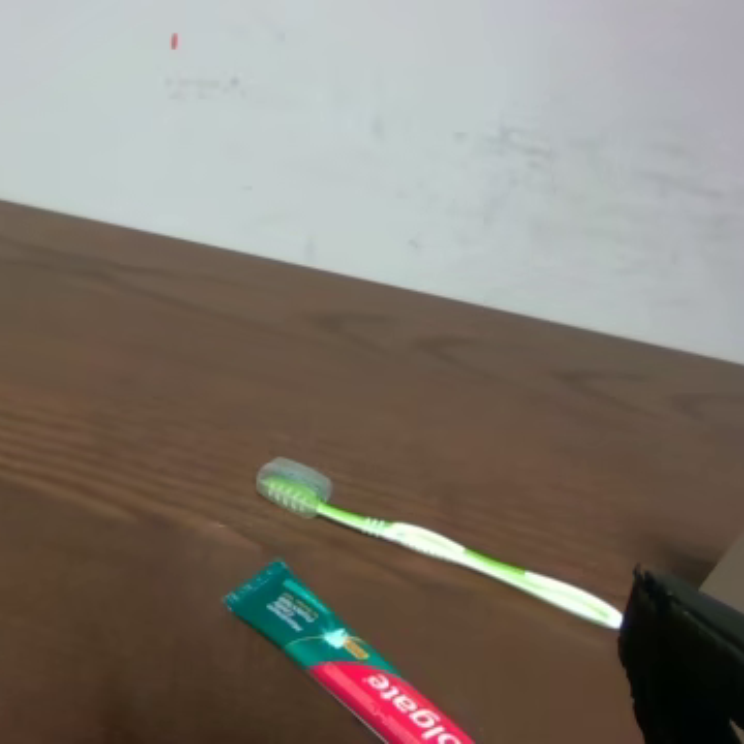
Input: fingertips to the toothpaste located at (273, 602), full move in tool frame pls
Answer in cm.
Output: left 0.6 centimeters, down 14.5 centimeters, forward 14.6 centimeters
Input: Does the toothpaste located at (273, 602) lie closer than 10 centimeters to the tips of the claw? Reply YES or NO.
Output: NO
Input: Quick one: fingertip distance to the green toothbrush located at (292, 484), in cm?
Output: approximately 26.1 centimeters
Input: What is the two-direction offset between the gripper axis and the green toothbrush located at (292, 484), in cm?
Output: right 0.2 centimeters, down 13.7 centimeters
